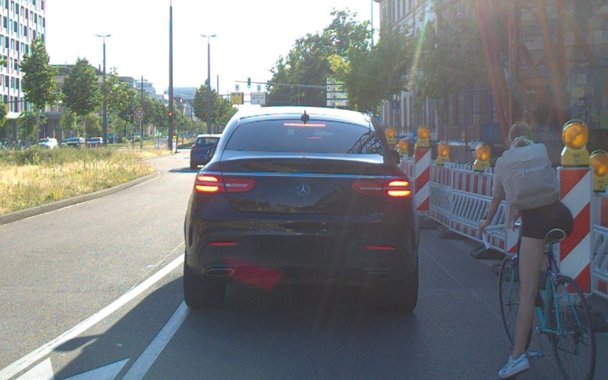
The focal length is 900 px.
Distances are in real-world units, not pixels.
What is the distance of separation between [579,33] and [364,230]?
9.91 metres

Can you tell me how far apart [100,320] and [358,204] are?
2.32 metres

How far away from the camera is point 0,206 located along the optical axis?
51.8ft

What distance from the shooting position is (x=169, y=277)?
9.50 meters

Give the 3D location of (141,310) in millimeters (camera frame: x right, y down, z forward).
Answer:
(-1384, 971, 7789)

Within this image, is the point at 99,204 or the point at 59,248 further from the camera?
the point at 99,204

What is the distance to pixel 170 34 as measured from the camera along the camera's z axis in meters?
73.1

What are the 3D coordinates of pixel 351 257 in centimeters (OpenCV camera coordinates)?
(37, 50, 702)

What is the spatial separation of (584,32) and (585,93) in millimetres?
2587

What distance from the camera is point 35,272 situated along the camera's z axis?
387 inches

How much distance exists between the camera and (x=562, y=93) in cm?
1496

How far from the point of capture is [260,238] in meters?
6.98

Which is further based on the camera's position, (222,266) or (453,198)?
(453,198)

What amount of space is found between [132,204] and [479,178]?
8.76m

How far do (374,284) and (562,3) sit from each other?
28.7 ft

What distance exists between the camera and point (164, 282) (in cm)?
930

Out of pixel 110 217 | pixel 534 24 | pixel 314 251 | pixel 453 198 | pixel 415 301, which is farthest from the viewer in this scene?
pixel 534 24

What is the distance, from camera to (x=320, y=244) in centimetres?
698

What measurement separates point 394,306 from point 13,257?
5.21m

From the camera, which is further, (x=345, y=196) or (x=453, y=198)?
(x=453, y=198)

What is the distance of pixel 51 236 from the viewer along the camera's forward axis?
42.7ft

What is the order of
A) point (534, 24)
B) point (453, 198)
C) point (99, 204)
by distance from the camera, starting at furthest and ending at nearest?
1. point (99, 204)
2. point (534, 24)
3. point (453, 198)

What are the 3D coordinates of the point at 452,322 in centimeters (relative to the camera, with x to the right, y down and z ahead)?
(116, 98, 709)
